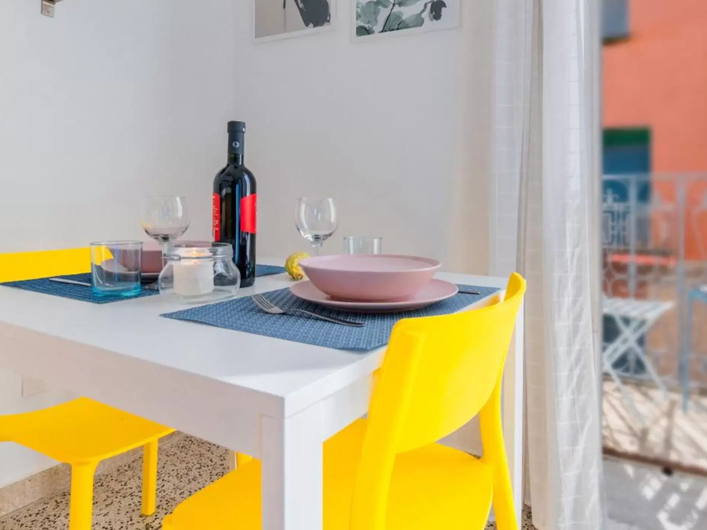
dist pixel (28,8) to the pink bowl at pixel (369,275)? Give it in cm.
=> 125.5 centimeters.
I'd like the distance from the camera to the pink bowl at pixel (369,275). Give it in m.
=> 0.842 meters.
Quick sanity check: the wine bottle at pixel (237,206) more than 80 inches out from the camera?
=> No.
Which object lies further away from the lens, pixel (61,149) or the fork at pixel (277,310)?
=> Pixel (61,149).
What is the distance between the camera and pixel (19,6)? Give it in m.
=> 1.450 meters.
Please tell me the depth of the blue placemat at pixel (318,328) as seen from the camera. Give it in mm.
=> 777 millimeters.
